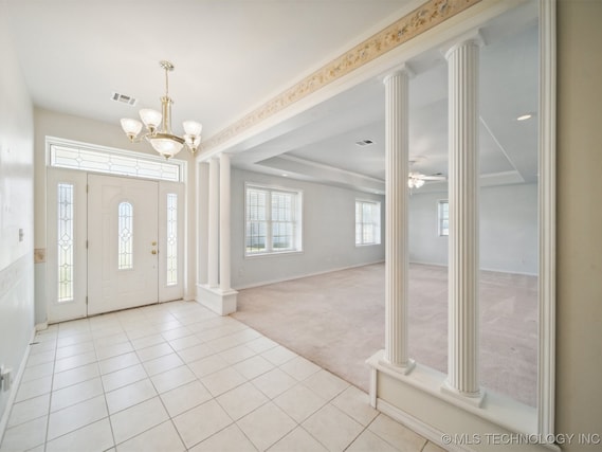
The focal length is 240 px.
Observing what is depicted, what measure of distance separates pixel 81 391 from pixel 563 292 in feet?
11.3

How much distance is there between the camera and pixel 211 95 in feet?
9.77

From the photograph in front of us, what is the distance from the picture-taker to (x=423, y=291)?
5.43 m

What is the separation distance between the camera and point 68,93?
294 centimetres

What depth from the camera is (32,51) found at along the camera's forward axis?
2218 mm

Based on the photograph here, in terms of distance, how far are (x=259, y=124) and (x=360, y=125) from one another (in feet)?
4.57

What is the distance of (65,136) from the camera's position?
345 centimetres

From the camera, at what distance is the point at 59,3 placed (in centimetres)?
174

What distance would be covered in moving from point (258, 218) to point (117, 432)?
15.4 ft

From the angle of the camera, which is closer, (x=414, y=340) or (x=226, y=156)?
(x=414, y=340)

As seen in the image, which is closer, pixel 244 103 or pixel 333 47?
pixel 333 47

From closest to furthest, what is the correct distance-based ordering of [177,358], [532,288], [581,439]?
[581,439] < [177,358] < [532,288]

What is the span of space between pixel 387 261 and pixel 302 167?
445cm

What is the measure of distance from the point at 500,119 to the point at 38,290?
646 centimetres

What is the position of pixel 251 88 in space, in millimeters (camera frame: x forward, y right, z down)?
(2817, -580, -1593)

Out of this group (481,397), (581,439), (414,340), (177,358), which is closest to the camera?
(581,439)

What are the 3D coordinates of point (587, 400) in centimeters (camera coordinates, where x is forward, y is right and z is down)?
(117, 134, 81)

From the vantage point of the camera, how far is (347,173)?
7.19 metres

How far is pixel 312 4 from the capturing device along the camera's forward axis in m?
1.75

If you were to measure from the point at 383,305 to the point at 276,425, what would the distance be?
3.11 meters

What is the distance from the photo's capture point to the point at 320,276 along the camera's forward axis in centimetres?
692

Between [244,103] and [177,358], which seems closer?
[177,358]

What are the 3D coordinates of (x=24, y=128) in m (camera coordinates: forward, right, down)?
(2.60, -3.01, -1.06)
